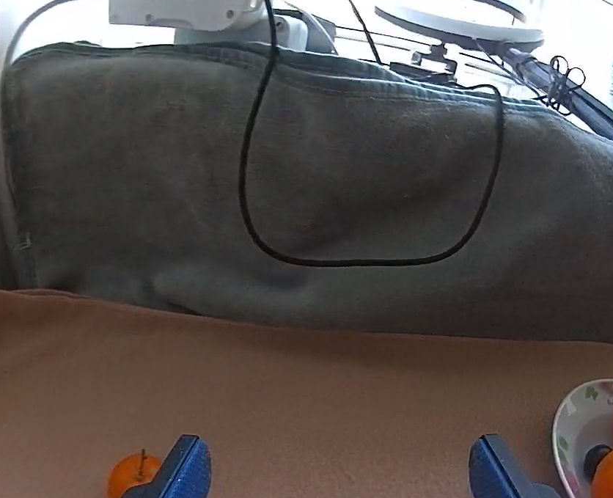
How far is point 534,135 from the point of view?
27.0 cm

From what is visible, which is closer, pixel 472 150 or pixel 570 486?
pixel 570 486

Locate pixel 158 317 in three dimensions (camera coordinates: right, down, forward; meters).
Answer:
(-0.109, 0.047, 0.316)

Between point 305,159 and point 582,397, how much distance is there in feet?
0.850

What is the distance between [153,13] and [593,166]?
1.052 ft

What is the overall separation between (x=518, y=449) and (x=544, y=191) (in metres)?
0.178

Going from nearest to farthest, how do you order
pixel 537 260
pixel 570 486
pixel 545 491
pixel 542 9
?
1. pixel 545 491
2. pixel 570 486
3. pixel 537 260
4. pixel 542 9

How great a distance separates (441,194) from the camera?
0.924ft

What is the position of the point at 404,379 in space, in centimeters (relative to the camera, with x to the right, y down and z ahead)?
(7.0, 9.2, 30.7)

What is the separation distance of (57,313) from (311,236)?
0.191 meters

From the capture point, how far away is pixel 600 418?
269 millimetres

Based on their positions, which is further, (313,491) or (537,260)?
(537,260)

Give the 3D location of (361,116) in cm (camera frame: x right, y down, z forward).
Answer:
(3.0, -7.7, 25.3)

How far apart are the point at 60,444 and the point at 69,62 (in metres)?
0.244

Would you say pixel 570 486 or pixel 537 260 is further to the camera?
pixel 537 260

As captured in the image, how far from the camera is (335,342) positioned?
32.8 cm

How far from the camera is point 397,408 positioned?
28.3 cm

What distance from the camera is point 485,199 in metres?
0.267

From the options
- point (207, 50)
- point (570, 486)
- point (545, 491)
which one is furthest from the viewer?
point (207, 50)

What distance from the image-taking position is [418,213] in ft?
0.943

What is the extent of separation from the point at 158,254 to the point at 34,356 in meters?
0.119

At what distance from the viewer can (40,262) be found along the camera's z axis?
303 mm

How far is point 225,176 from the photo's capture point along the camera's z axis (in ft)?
0.918
